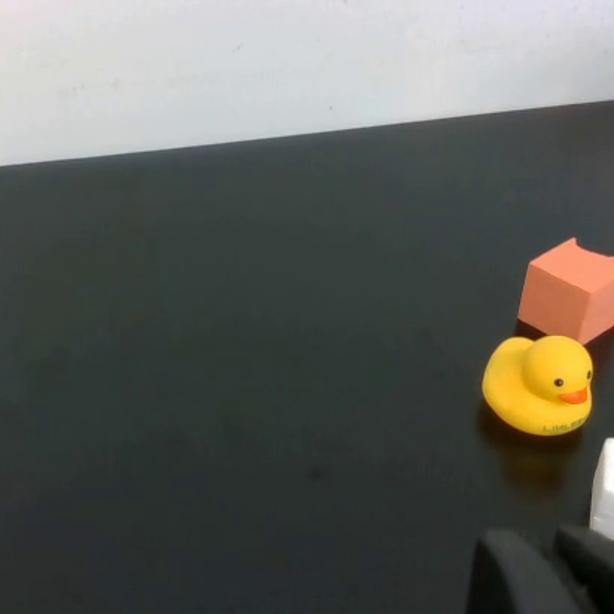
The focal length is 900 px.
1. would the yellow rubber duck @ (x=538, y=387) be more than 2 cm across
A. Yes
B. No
A. Yes
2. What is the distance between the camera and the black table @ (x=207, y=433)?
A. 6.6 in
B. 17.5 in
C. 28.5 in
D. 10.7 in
B. 17.5 in
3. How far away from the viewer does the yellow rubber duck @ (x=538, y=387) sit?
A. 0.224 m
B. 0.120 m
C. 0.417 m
C. 0.417 m
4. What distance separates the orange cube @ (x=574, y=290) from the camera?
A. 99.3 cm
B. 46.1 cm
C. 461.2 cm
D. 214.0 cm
B. 46.1 cm
